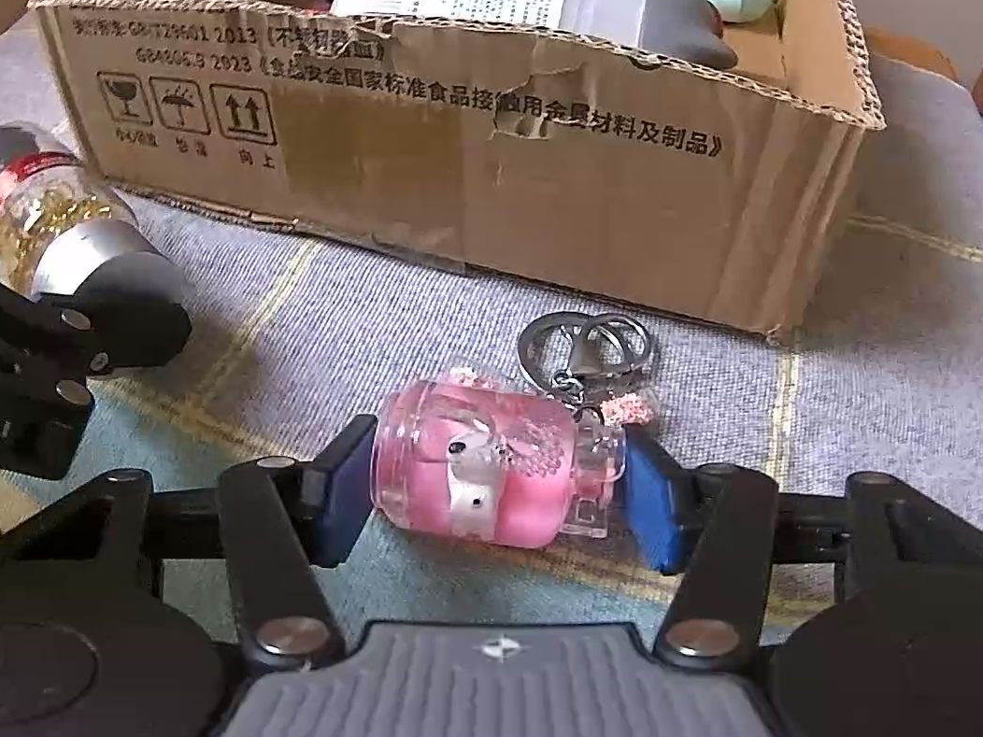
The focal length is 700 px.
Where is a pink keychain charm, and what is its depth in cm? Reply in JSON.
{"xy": [479, 460], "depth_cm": 12.1}
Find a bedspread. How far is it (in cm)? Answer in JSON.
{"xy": [932, 363], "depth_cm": 18.8}
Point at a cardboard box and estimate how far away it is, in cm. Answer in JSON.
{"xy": [605, 169], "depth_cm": 16.4}
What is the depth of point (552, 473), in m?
0.121
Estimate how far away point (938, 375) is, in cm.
18.5
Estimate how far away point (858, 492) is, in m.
0.084
